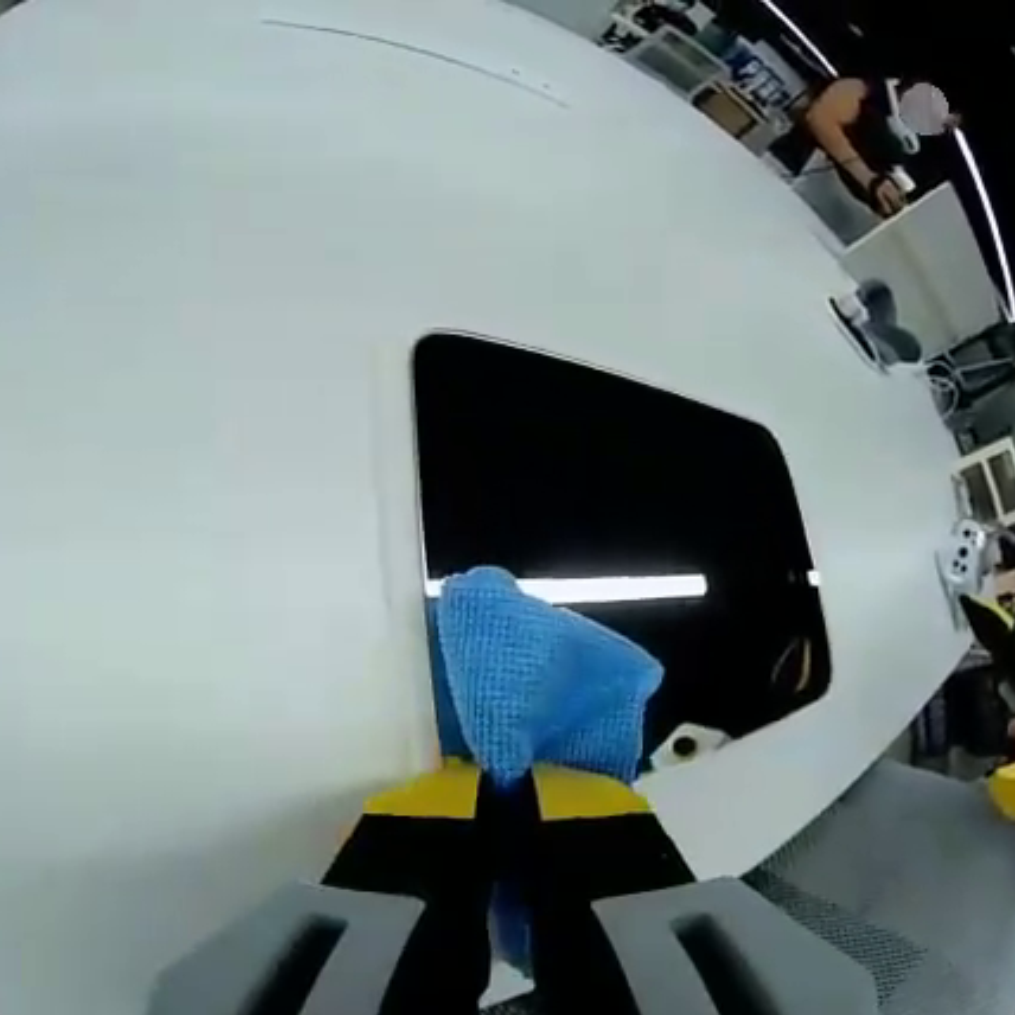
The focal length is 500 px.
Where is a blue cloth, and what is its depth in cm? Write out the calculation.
Position in the image: (537, 681)
Edge pixels: (489, 771), (575, 615)
Size in the image = √((575 - 489)² + (771 - 615)²) = 178 px
Real size ≈ 4.5 cm
Distance = focal length · real size / size in the image = 500 · 4.5 / 178 = 12.6 cm
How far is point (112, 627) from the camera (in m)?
0.103
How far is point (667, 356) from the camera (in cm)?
24.2
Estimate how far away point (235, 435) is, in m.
0.131
